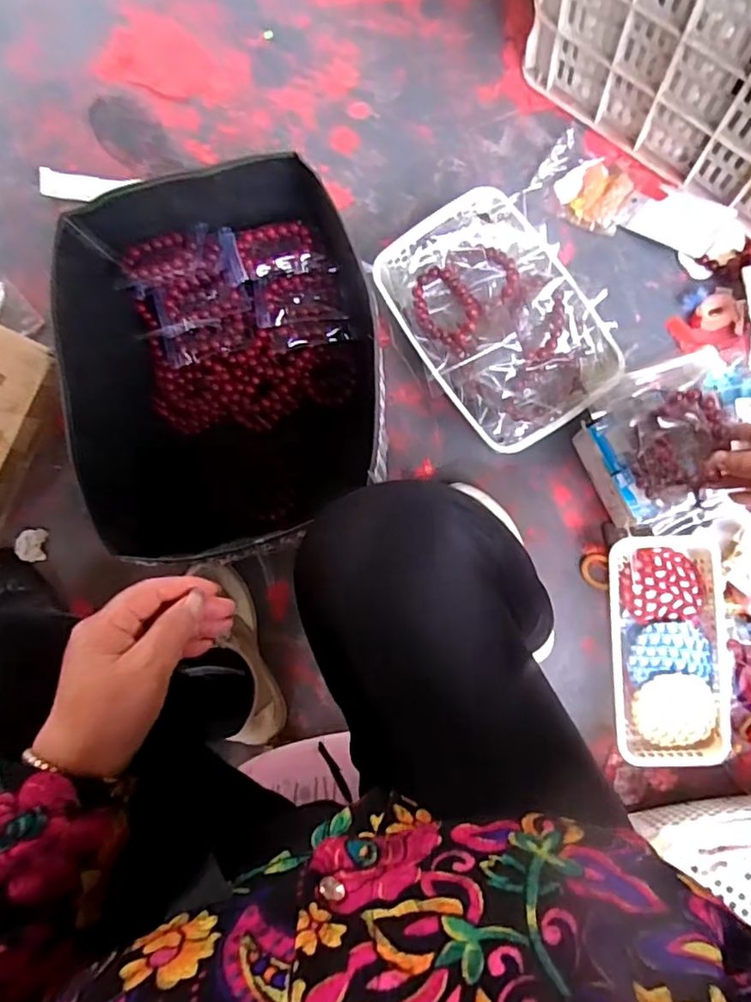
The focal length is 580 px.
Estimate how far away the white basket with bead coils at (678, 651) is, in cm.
71.8
